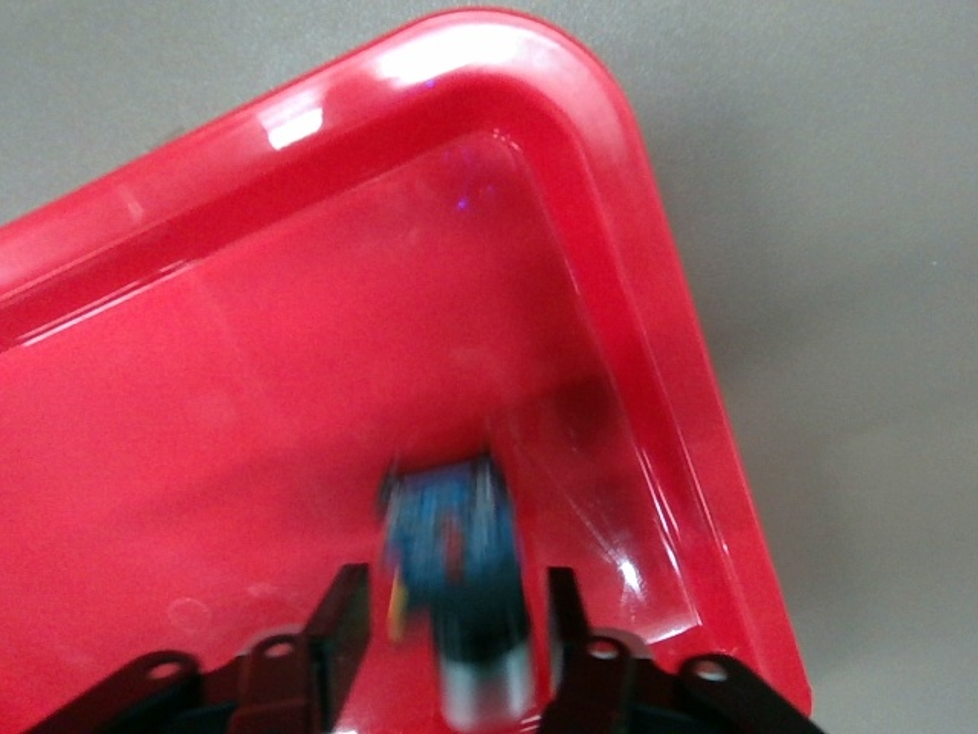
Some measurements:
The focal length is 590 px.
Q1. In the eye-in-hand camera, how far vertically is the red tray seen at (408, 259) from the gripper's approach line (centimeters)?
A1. 9.4 up

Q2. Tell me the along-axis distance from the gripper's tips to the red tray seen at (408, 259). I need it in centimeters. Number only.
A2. 1.2

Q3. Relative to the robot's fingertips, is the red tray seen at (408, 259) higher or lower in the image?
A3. higher

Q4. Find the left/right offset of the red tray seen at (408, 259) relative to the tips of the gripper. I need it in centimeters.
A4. 1.4 to the left

